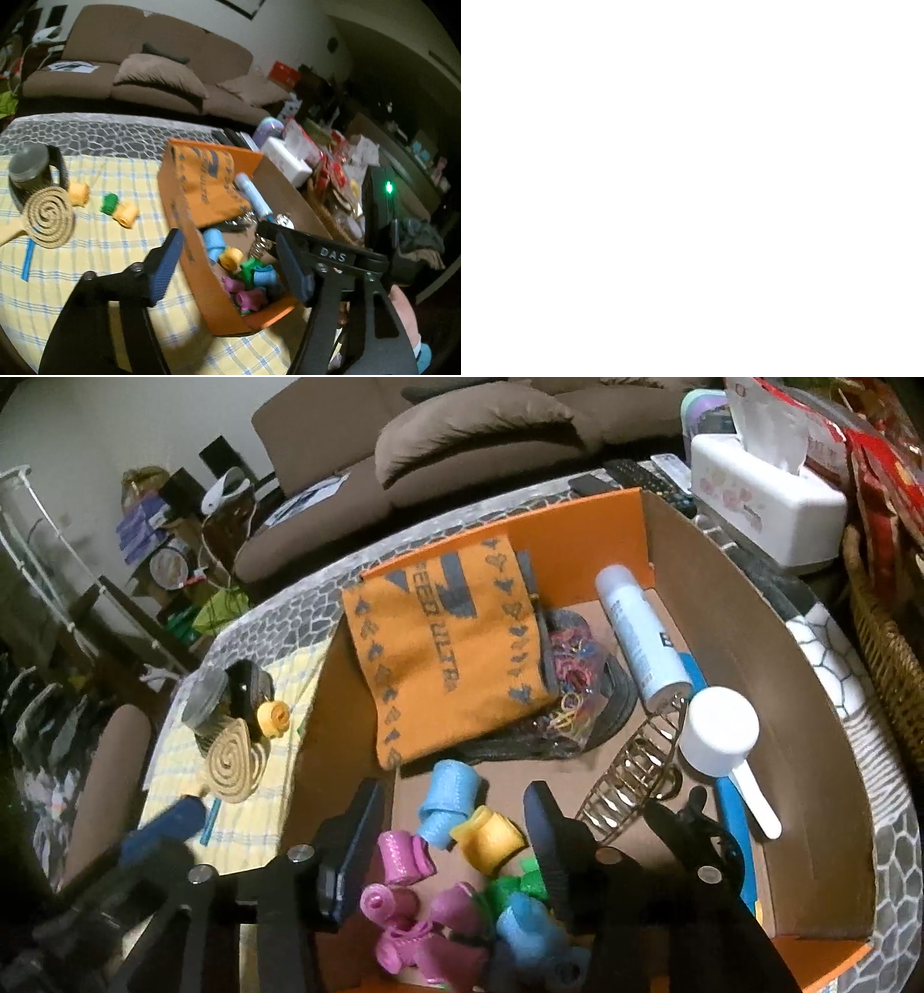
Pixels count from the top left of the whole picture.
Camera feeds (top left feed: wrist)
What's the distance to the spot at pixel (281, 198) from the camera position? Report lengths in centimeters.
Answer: It's about 37.7 cm away.
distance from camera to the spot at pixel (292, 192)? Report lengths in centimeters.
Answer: Roughly 35.9 cm from the viewpoint.
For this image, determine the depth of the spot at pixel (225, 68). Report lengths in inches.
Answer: Somewhere near 54.9 in.
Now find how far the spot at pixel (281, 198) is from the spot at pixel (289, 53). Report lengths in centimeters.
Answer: About 231.5 cm.
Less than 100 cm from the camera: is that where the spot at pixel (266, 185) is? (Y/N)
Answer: Y.
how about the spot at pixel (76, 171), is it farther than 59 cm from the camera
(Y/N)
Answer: N.
